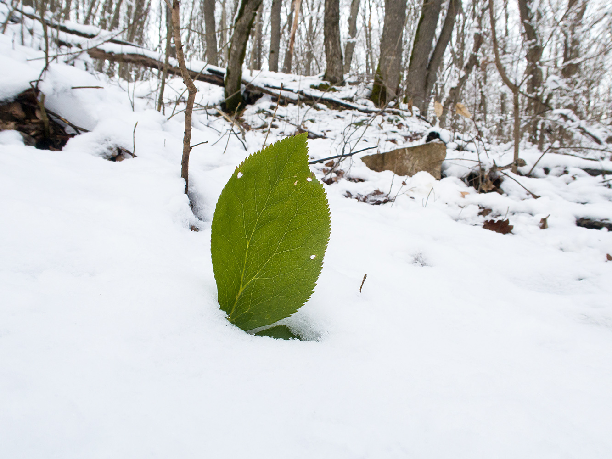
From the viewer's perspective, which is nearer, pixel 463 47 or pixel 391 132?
pixel 391 132

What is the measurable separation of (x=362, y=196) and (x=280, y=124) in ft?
7.63

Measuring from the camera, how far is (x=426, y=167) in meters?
2.79

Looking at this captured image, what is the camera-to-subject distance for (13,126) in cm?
128

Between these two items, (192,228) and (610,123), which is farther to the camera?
(610,123)

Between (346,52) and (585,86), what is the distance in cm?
660

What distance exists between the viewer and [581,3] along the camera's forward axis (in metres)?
4.67

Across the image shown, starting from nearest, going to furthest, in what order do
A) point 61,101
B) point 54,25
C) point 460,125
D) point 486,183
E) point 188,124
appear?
point 188,124
point 61,101
point 486,183
point 54,25
point 460,125

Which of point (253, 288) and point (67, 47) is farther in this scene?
point (67, 47)

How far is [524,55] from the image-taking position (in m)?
6.00

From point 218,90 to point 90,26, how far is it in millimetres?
1930

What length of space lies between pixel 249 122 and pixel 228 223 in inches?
149

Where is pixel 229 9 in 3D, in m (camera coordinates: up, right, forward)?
(9.74, -3.38, 14.09)

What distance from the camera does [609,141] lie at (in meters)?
3.80

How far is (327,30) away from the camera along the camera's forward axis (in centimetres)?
626

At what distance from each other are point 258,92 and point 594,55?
4176 millimetres

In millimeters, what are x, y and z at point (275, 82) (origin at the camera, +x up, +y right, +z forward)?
(2226, -460, 4824)

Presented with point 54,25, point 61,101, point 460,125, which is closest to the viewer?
point 61,101

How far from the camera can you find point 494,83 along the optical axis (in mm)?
12594

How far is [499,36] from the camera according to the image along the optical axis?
8.75 m

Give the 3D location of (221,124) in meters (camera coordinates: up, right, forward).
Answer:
(1.05, -0.85, 3.19)

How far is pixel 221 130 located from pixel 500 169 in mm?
2416

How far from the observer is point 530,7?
449cm
